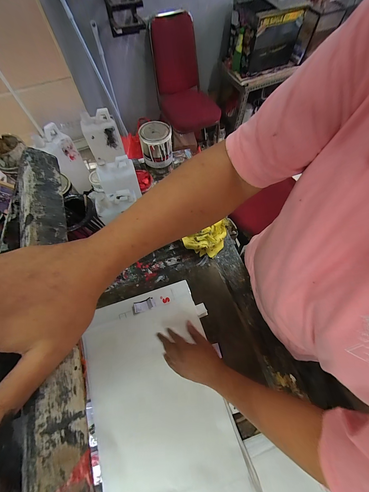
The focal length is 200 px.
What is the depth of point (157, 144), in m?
0.650
